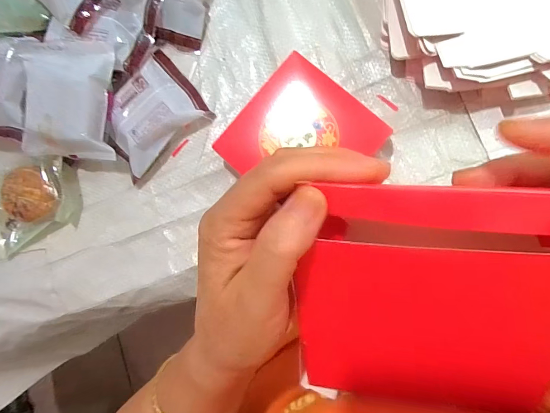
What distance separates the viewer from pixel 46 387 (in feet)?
3.87

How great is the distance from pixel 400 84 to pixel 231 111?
0.19 meters

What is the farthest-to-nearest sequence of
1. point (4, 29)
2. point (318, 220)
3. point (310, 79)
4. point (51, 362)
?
1. point (51, 362)
2. point (4, 29)
3. point (310, 79)
4. point (318, 220)

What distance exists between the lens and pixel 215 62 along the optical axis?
1.326 feet

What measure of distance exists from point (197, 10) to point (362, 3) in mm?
185

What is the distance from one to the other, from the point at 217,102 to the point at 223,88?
0.02 metres

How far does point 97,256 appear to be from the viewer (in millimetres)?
408

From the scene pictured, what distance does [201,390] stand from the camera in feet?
0.64

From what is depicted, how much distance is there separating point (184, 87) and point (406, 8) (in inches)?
9.65

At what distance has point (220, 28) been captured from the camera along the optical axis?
0.40 metres

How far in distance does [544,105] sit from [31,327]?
627 mm

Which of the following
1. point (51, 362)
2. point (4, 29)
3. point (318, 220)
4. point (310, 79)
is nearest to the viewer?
point (318, 220)

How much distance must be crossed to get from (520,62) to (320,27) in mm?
202

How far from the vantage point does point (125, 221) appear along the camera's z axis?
413mm

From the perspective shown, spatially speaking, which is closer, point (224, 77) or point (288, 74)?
point (288, 74)

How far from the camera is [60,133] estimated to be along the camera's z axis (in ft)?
1.21

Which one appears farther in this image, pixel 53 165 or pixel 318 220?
pixel 53 165

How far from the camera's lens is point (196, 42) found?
0.41m

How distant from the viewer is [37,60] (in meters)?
0.36

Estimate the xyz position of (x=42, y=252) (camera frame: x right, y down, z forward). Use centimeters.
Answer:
(-28.9, 5.8, 42.5)

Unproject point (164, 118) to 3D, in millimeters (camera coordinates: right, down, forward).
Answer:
(-122, -97, 380)

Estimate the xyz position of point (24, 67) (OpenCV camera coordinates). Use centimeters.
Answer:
(-27.0, -14.9, 36.7)

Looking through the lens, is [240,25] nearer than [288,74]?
No
